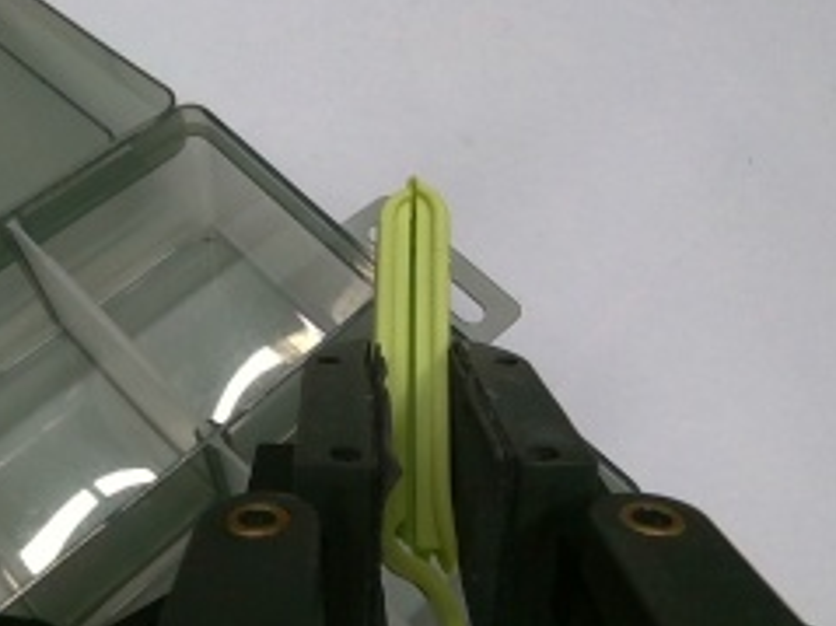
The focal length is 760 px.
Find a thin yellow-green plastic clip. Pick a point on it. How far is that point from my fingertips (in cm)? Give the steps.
Where the fingertips would meet: at (425, 456), depth ≈ 11.4 cm
Thin yellow-green plastic clip: at (414, 281), depth ≈ 9.5 cm
Ahead = object depth - fingertip depth = 9.5 - 11.4 = -1.9 cm
Right of the fingertips ≈ -0.3 cm
Down from the fingertips ≈ -2.3 cm
Straight-line distance = √(ahead² + right² + down²) = √((-1.9)² + (-0.3)² + (-2.3)²) = 3.0 cm
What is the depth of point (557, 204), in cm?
21.5
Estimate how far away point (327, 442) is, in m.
0.081
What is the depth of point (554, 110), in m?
0.230
